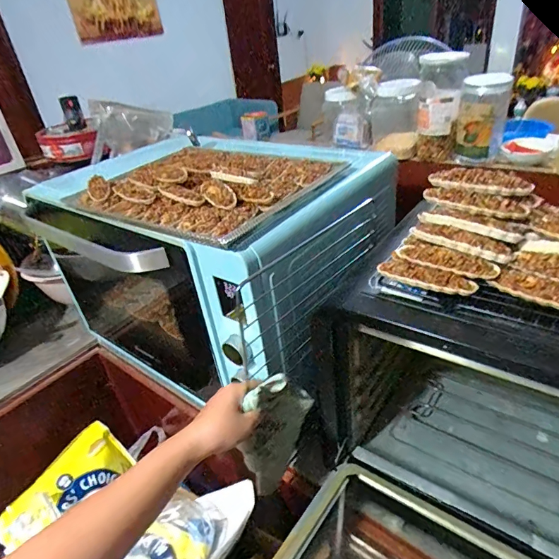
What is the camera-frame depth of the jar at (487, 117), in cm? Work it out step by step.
Edge pixels: (492, 72), (476, 162)
True size across the view ≈ 17.5 cm
Size in pixels = sqrt((492 - 476)^2 + (162 - 72)^2) = 91 px
Focal length ≈ 410 px
Depth = focal length * true size / size in pixels = 410 * 17.5 / 91 = 78.8 cm
